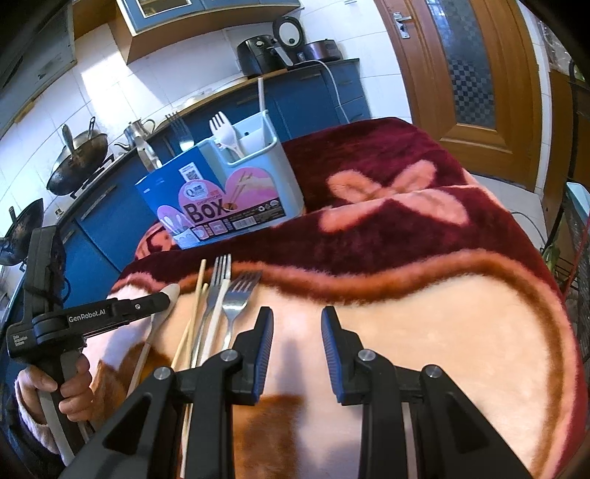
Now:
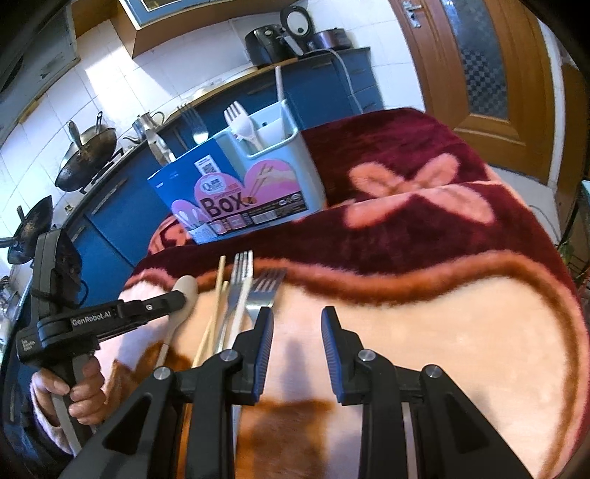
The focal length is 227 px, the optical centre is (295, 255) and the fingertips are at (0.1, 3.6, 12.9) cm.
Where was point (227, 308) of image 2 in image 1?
[206, 308]
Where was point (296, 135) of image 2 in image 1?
[275, 144]
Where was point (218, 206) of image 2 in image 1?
[200, 211]
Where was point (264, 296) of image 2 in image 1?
[240, 296]
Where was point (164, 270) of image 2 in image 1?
[149, 274]
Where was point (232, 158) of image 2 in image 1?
[214, 166]
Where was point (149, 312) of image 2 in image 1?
[138, 312]
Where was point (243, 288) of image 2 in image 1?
[221, 289]
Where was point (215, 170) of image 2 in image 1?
[197, 177]
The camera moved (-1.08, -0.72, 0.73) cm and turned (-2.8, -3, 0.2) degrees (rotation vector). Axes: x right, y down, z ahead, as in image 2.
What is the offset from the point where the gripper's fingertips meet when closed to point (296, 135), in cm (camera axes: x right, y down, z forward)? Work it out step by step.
Same point in image 1: (275, 144)
Lens distortion: too large to triangulate
Depth ≈ 19.6 cm
Right of the camera ≈ 0.0 cm
Down from the camera ≈ -11.6 cm
Offset = (right, down, depth) − fingertips = (0.0, -11.6, 19.6) − (0.1, 3.6, 12.9) = (-0.1, -15.2, 6.7) cm
Is that point where the fingertips would close? no
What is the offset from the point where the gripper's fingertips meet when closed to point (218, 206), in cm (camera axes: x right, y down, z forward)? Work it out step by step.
Same point in image 1: (200, 211)
Lens distortion: small
Corrected for the turn = (200, 211) rotated by (2.8, 3, -0.2) degrees = (213, 201)
Disparity in x = 213 − 218 = -5 px, too small to triangulate
Depth ≈ 23.3 cm
Right of the camera ≈ -8.5 cm
Down from the camera ≈ -5.4 cm
Offset = (right, down, depth) − fingertips = (-8.5, -5.4, 23.3) − (0.1, 3.6, 12.9) = (-8.6, -9.0, 10.4) cm
Is that point where the fingertips would close? no
